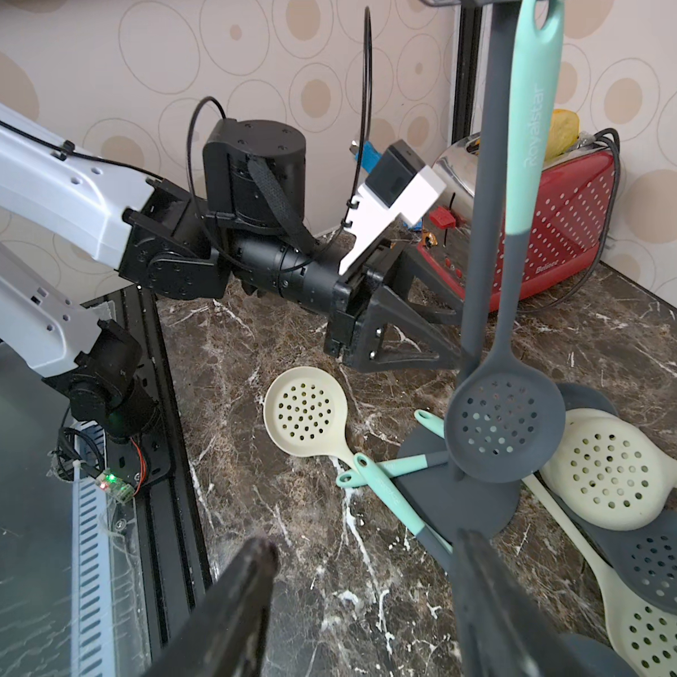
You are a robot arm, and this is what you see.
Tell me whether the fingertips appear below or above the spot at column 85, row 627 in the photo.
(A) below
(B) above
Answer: (B)
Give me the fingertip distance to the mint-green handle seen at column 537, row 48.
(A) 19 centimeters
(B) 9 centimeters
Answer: (A)
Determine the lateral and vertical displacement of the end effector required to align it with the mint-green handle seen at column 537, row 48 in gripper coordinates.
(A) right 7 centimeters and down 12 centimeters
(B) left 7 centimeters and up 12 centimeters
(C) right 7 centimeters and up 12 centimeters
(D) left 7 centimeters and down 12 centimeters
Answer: (C)
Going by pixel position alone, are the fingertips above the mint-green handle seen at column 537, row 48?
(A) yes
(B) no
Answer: (B)
